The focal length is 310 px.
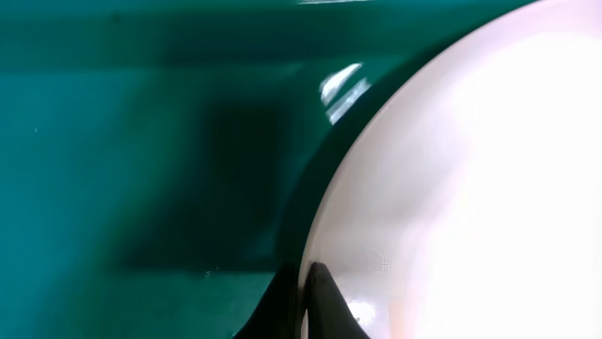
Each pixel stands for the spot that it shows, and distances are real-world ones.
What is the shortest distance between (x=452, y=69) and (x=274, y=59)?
5.3 centimetres

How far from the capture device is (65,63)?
0.281ft

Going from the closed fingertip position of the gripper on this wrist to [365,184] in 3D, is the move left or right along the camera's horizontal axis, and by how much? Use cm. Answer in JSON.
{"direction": "right", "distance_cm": 2.0}

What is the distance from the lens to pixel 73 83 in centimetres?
8.8

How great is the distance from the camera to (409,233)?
10.0 centimetres

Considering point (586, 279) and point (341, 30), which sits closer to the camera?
point (341, 30)

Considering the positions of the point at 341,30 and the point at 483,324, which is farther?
the point at 483,324

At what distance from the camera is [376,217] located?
9.7cm

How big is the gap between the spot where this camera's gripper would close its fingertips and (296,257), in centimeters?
0.8

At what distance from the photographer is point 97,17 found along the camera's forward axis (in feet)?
0.261

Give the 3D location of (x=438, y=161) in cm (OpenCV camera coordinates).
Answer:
(4.3, -0.3, 9.6)

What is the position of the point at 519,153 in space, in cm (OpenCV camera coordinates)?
(7.0, -0.5, 9.8)

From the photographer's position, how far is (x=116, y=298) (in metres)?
0.101

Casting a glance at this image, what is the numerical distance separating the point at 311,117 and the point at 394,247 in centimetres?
5.0

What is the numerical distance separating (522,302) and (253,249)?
9.8 cm

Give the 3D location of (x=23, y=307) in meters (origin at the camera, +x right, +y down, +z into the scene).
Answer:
(-0.091, 0.045, 0.099)

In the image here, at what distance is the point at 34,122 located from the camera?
8.9cm

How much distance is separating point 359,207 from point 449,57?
0.171 feet

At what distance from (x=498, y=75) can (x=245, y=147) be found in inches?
3.12

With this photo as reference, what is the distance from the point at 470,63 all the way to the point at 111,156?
0.367ft

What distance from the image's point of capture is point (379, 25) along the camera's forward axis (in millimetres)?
89

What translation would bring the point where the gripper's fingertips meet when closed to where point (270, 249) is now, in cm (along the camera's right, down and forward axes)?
(-1.0, -0.8, 0.6)

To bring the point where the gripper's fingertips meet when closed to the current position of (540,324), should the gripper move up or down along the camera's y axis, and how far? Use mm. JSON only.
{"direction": "down", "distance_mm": 23}

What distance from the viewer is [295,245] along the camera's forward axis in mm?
100
